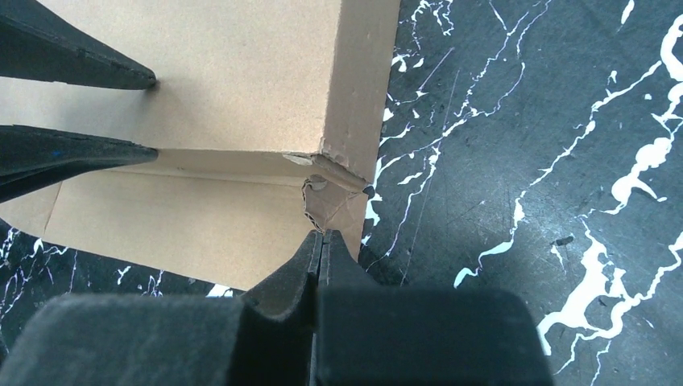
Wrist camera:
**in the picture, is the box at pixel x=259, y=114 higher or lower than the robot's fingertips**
higher

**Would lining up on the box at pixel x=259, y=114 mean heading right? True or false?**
false

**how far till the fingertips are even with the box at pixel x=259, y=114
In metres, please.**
0.027

